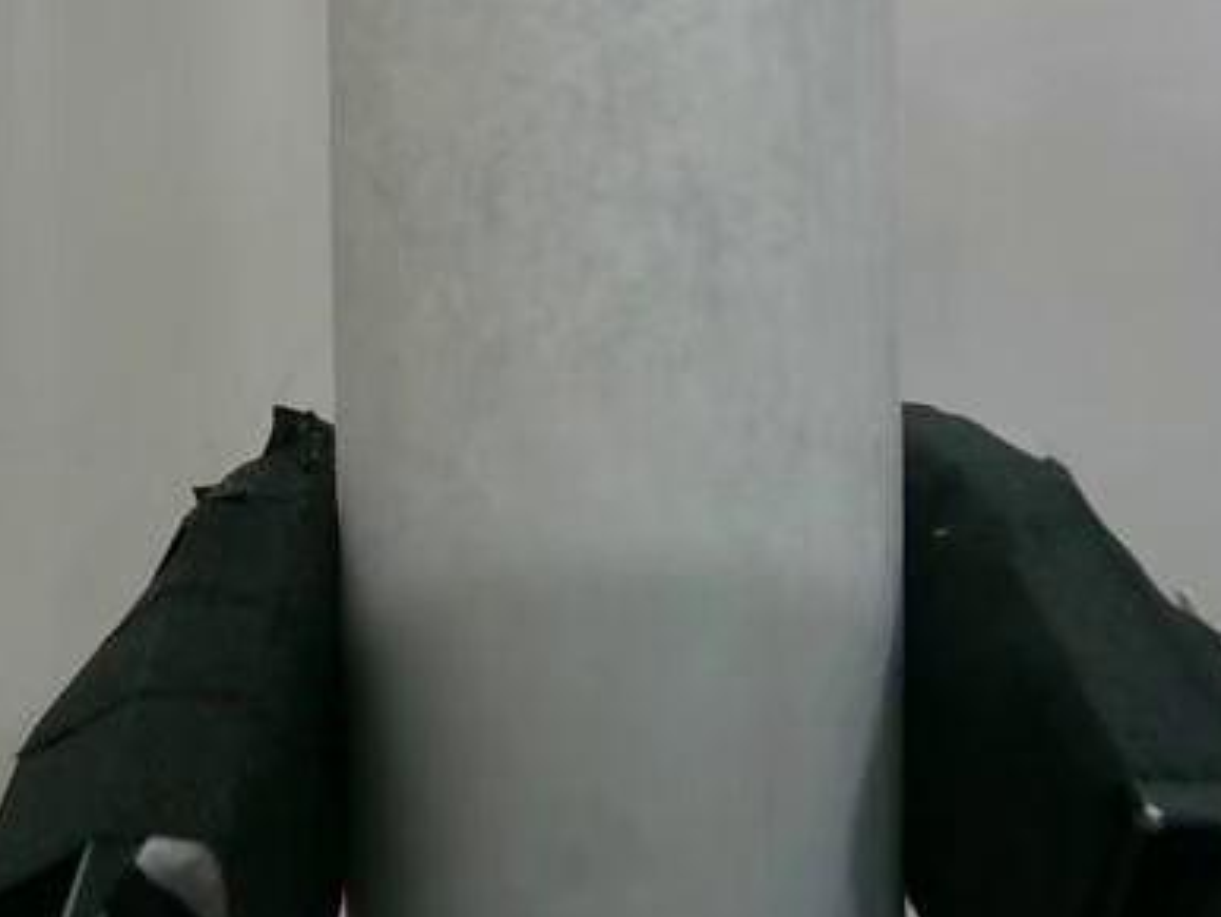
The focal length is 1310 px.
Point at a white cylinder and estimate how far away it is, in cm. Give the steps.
Location: (615, 77)
Edge pixels: (335, 326), (889, 318)
Size in pixels = √((889 - 335)² + (326 - 318)²) = 554 px
Physical size ≈ 3.2 cm
Distance from the camera = focal length × physical size / size in pixels = 1310 × 3.2 / 554 = 7.6 cm
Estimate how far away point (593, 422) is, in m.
0.069
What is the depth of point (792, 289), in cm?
7.2
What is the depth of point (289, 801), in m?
0.066
